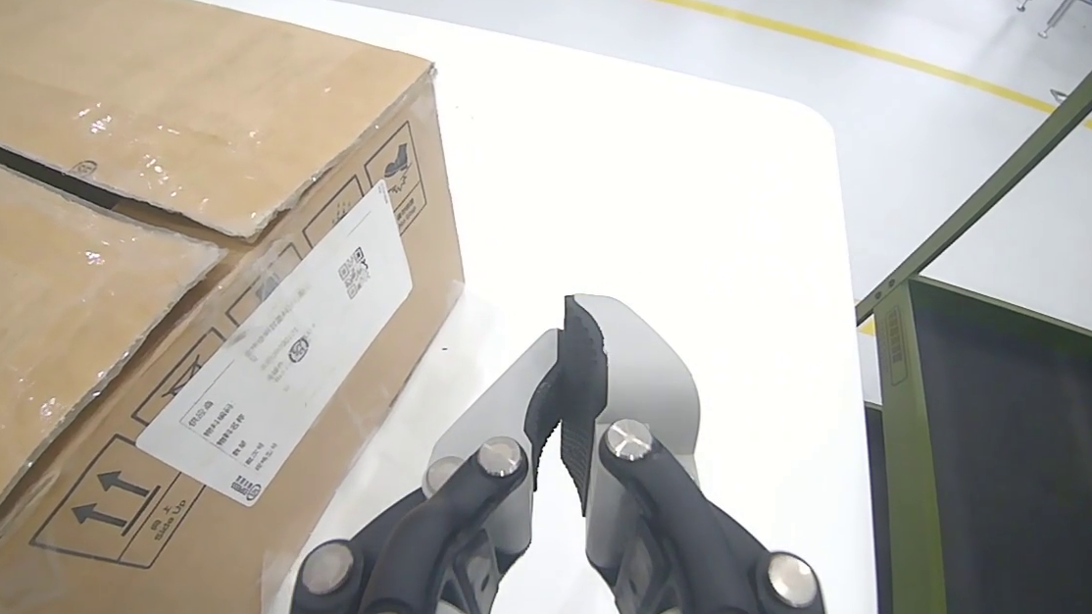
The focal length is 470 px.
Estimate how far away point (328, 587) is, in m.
0.068
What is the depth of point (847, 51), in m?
1.851
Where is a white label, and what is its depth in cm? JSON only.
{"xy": [231, 427], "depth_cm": 16.8}
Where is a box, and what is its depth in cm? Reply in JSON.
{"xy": [210, 273], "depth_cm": 14.2}
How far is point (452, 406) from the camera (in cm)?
30.0
